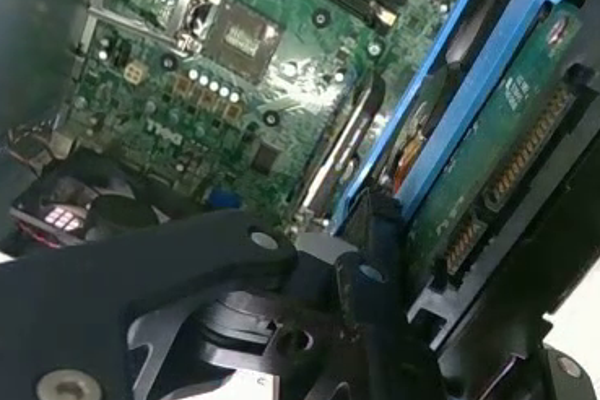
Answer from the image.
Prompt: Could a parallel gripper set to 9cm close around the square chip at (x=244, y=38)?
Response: Yep.

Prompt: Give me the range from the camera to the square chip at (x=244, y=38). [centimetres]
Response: 41.3

